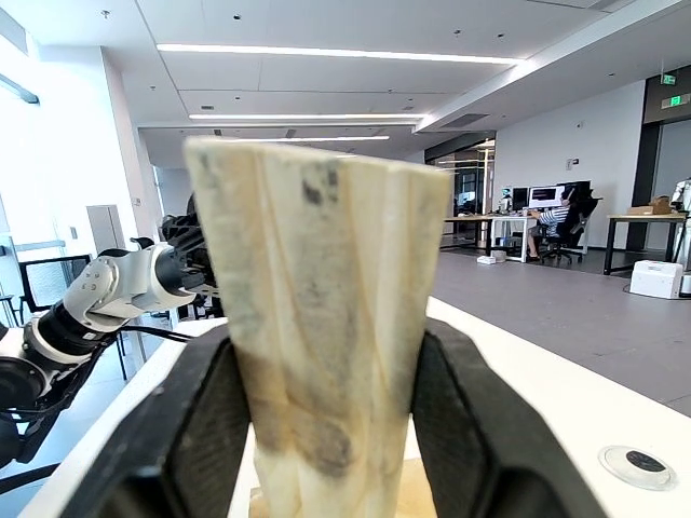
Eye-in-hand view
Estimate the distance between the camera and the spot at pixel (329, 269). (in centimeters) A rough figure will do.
The depth is 7cm.

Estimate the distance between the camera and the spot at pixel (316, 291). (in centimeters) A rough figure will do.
The depth is 7cm.

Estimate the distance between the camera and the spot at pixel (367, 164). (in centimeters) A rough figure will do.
The depth is 6cm.

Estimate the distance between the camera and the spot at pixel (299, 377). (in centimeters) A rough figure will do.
The depth is 7cm.

